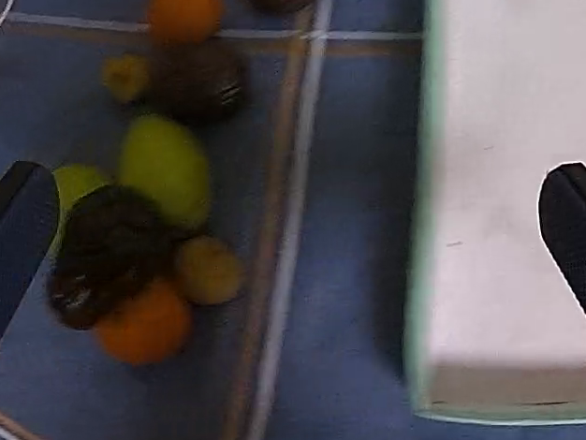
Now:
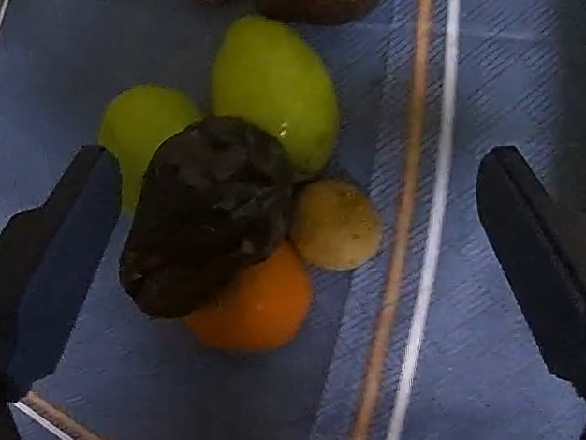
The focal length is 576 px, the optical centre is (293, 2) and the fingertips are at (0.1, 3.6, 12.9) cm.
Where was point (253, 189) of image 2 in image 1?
[129, 234]
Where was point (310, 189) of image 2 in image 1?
[188, 243]
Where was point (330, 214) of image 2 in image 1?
[201, 262]
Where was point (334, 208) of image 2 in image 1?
[203, 257]
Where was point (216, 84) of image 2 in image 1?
[122, 163]
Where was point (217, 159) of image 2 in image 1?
[105, 212]
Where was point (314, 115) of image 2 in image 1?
[189, 187]
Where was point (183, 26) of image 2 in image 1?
[104, 119]
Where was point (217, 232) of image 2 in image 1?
[106, 264]
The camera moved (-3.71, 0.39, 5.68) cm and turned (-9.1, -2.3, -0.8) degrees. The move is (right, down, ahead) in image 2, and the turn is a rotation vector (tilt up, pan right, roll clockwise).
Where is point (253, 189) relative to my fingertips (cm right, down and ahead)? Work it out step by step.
In image 1: (129, 234)
Lens distortion: too large to triangulate
Depth ≈ 12.4 cm
Right of the camera ≈ -0.9 cm
Down from the camera ≈ 4.2 cm
Offset = (right, down, depth) − fingertips = (-0.9, 4.2, 12.4) − (0.1, 3.6, 12.9) = (-1.0, 0.6, -0.5) cm
Between the fingers? yes
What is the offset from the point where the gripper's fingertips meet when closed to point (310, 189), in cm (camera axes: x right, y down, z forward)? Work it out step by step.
In image 1: (188, 243)
Lens distortion: too large to triangulate
Depth ≈ 15.5 cm
Right of the camera ≈ 0.5 cm
Down from the camera ≈ 5.2 cm
Offset = (right, down, depth) − fingertips = (0.5, 5.2, 15.5) − (0.1, 3.6, 12.9) = (0.4, 1.6, 2.6) cm
Between the fingers? no
